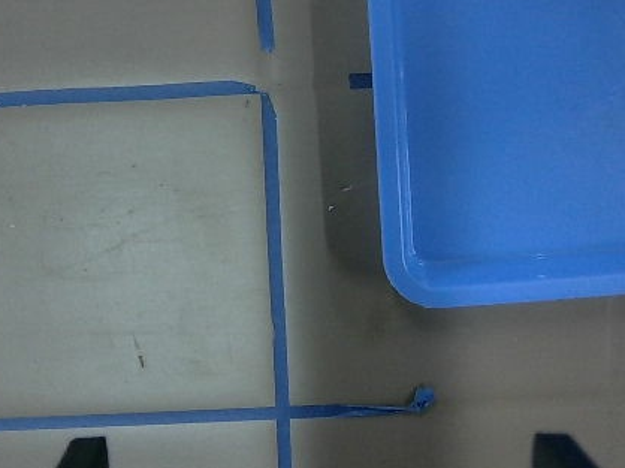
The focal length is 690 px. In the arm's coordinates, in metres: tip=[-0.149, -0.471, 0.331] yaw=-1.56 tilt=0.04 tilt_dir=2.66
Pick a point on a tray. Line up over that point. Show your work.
Tray: at (556, 23)
Spot straight below the gripper: (297, 206)
Offset right in the picture ≈ 0.175 m
Offset up in the picture ≈ 0.125 m
Picture right, in the arm's axes = (cos(yaw), sin(yaw)) = (cos(-1.56), sin(-1.56)) = (0.011, -1.000)
Picture up, in the arm's axes = (-sin(yaw), cos(yaw)) = (1.000, 0.011)
Move = offset right × picture right + offset up × picture up = 0.175 × (0.011, -1.000) + 0.125 × (1.000, 0.011) = (0.127, -0.174) m
Target = tip + move = (-0.149, -0.471) + (0.127, -0.174) = (-0.022, -0.645) m
Distance to move = √(0.127² + (-0.174)²) = 0.215 m
Lined up before the move (within 0.02 m)? 0.215 ≥ 0.02, so no
